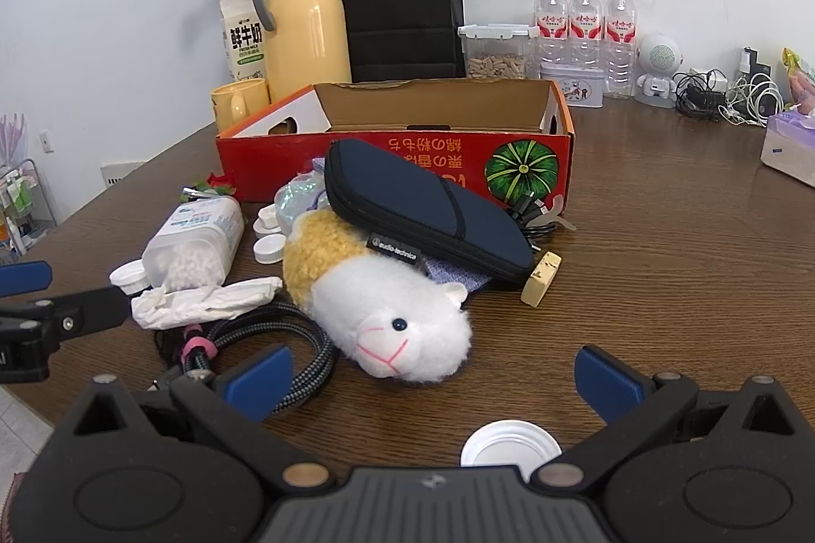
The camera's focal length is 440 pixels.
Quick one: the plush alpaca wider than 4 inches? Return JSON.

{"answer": false}

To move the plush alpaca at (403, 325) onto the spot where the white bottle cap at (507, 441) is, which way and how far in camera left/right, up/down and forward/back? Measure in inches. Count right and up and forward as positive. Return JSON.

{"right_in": 1.7, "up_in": -1.9, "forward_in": -0.8}

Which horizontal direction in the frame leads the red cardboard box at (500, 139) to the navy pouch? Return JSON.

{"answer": "left"}

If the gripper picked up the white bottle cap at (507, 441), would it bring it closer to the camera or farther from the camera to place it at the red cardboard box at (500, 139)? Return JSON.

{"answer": "farther"}

